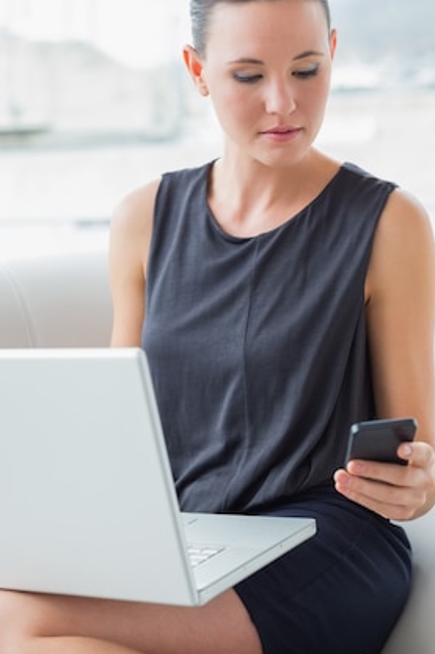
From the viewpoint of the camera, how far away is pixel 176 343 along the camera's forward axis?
6.42ft

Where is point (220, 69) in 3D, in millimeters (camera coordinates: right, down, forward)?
(4, -349, 1879)

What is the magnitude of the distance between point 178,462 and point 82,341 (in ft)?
1.43

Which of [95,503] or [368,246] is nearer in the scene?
[95,503]

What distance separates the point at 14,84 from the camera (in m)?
4.21

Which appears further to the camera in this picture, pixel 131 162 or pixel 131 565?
pixel 131 162

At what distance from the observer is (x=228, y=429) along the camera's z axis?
1.90 meters

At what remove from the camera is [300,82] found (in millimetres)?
1844

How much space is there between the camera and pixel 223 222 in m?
2.03

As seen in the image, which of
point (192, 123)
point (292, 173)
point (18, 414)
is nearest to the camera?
point (18, 414)

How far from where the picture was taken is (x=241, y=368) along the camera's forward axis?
6.20 ft

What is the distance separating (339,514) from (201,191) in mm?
554

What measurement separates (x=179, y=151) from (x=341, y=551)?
239 cm

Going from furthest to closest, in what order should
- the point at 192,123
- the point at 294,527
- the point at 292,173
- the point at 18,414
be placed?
1. the point at 192,123
2. the point at 292,173
3. the point at 294,527
4. the point at 18,414

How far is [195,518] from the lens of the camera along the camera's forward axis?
176 centimetres

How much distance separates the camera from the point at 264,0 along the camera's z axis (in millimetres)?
1840

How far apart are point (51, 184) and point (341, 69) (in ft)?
3.72

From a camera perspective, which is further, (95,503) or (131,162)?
(131,162)

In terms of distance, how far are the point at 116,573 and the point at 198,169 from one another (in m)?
0.86

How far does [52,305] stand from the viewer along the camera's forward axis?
2.32 meters

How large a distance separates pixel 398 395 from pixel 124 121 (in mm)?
2516

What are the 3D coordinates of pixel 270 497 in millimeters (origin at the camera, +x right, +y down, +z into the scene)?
(71, 227, 1844)

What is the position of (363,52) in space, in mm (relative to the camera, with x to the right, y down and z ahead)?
(377, -707, 3556)
